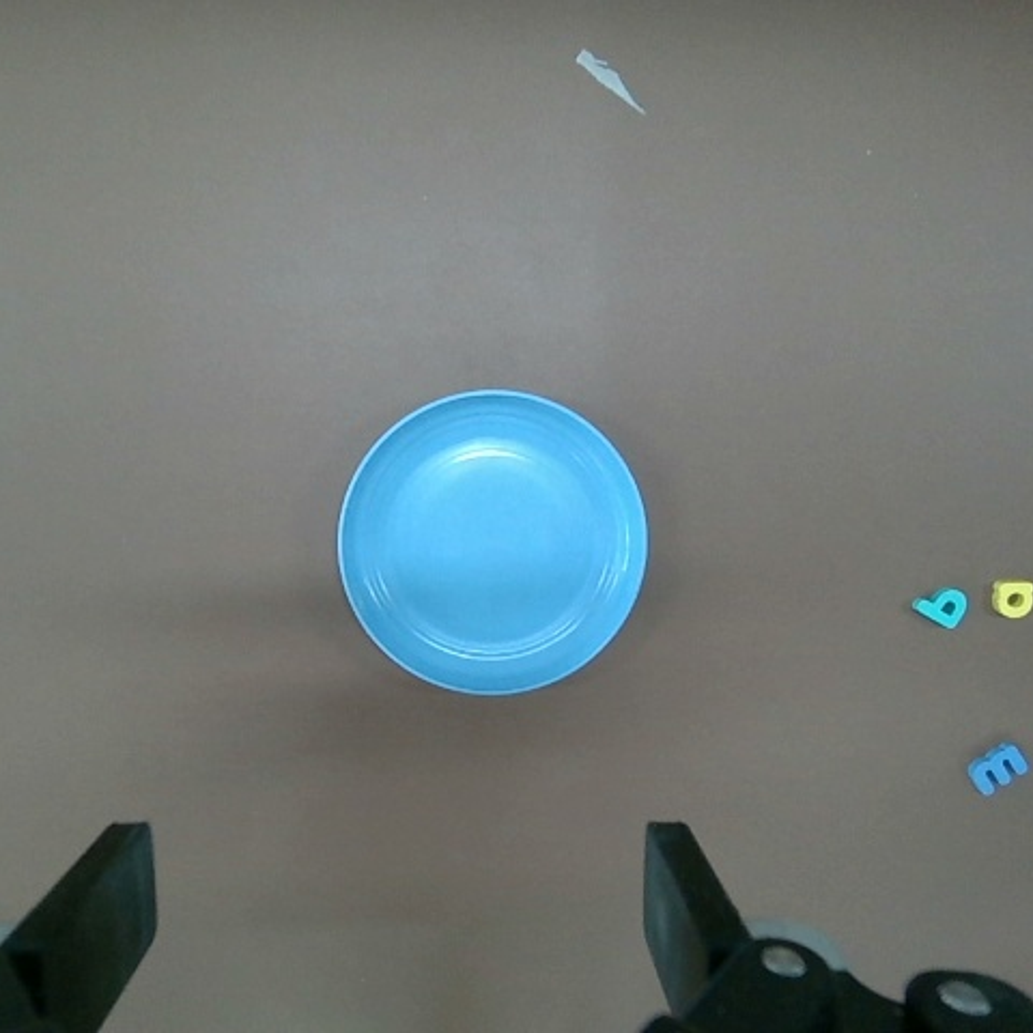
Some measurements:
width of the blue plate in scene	19.6 centimeters
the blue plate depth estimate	55.0 centimeters
